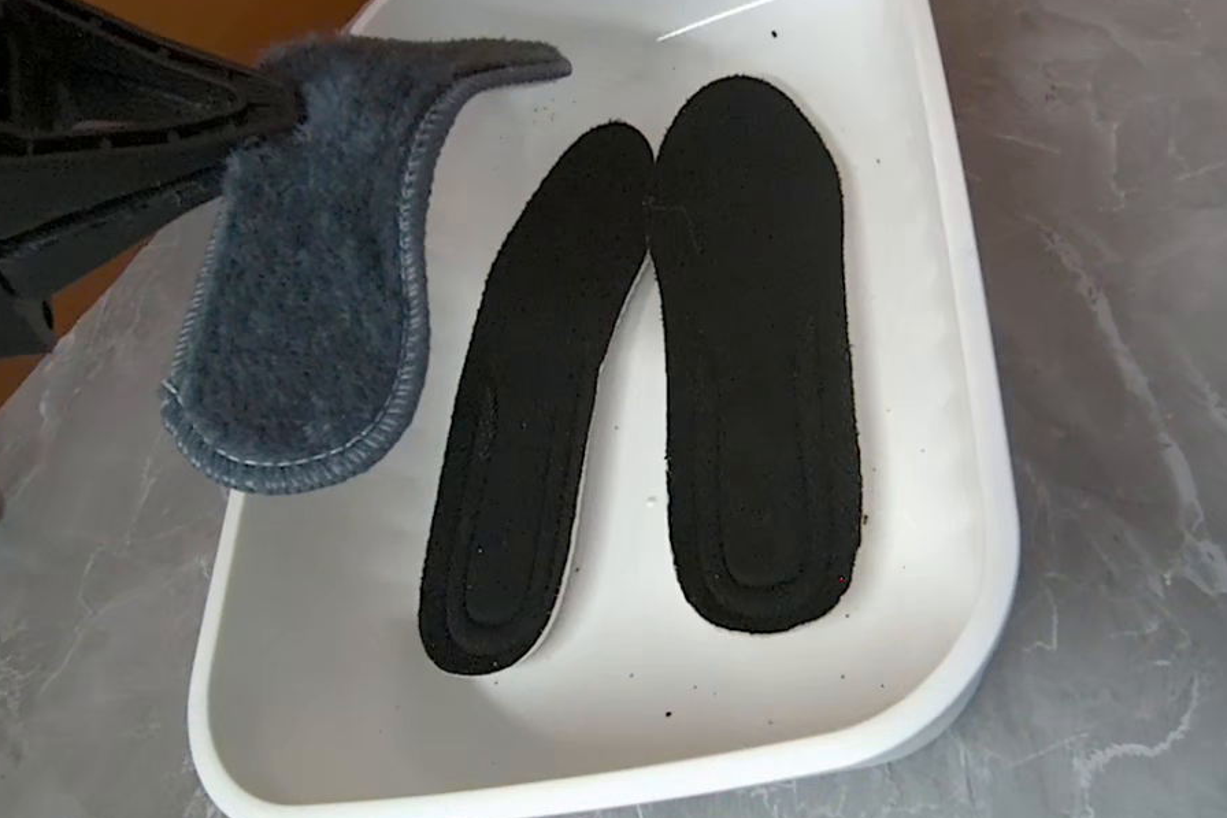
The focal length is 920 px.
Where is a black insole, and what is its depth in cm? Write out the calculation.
Position in the image: (568, 265)
Endpoints: (462, 673), (600, 126)
Span in pixels = sqrt((600 - 462)^2 + (673 - 126)^2) = 564 px
Physical span: about 23.3 cm
Depth = focal length * physical span / span in pixels = 920 * 23.3 / 564 = 38.0 cm
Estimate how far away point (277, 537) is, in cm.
31.1
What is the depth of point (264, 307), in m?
0.245
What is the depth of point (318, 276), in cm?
24.9
